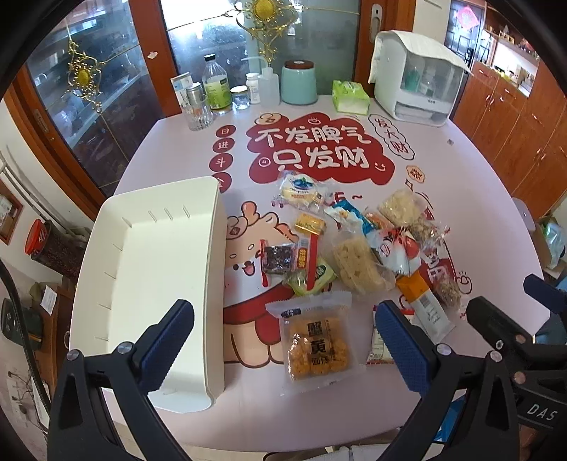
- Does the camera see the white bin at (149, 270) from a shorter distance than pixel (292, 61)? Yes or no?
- Yes.
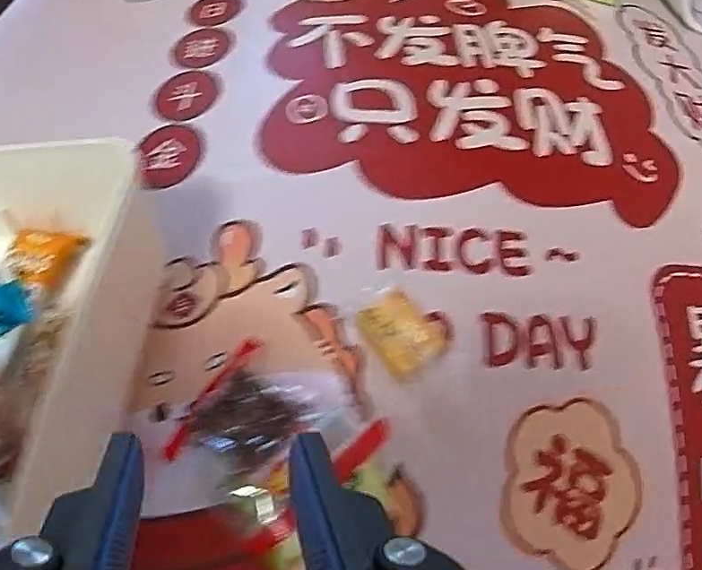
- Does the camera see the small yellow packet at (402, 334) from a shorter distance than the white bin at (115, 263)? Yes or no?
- No.
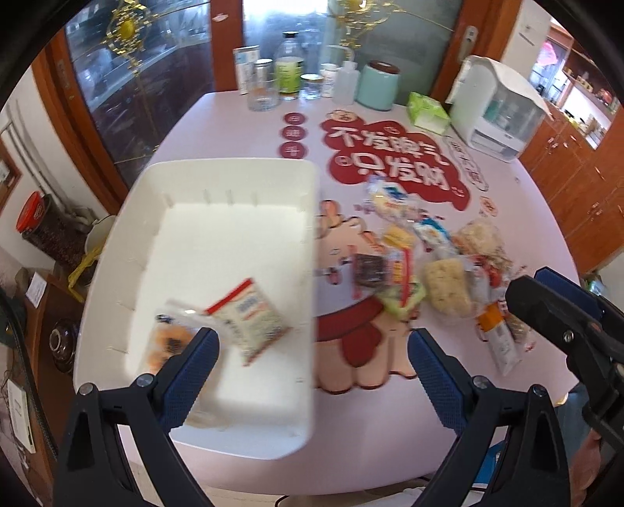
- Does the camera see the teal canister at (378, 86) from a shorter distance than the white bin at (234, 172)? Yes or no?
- No.
